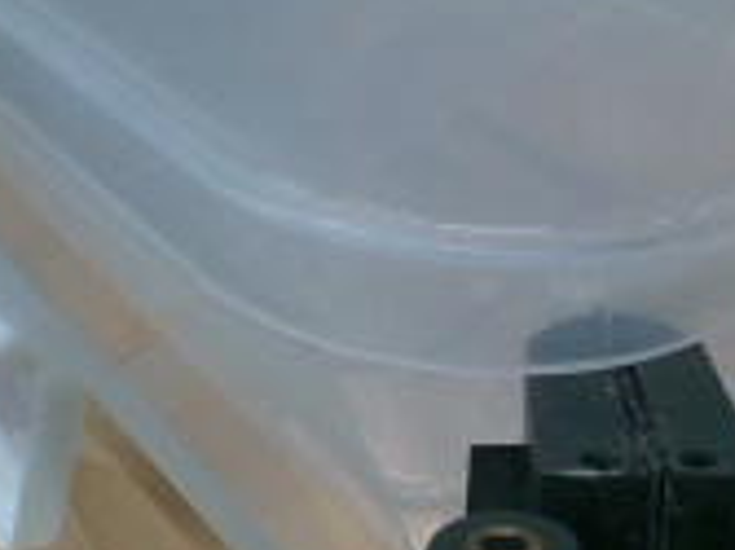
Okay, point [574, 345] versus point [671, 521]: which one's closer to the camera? point [671, 521]
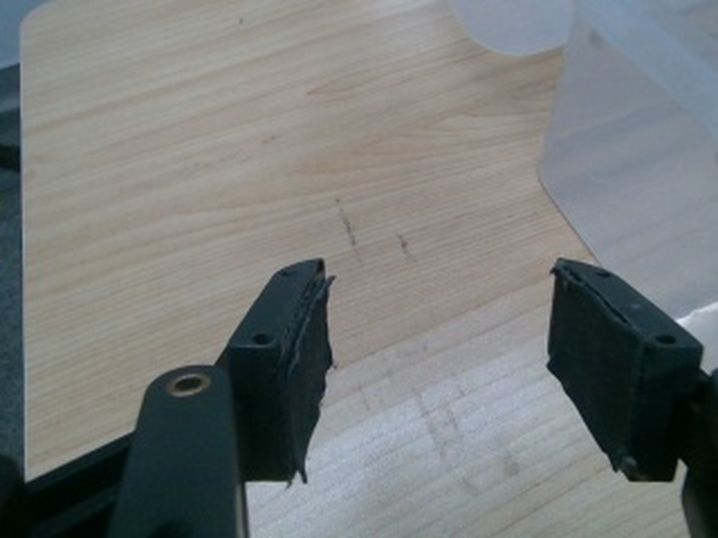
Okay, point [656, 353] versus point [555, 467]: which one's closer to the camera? point [656, 353]
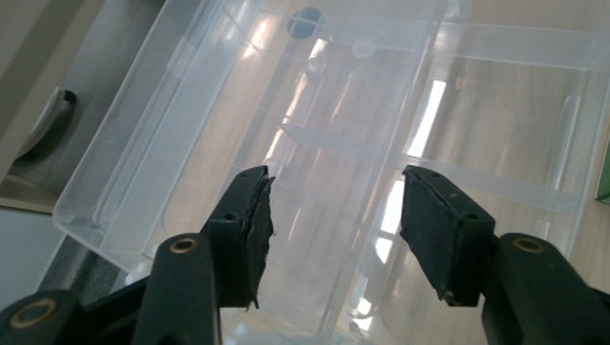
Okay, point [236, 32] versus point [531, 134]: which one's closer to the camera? point [531, 134]
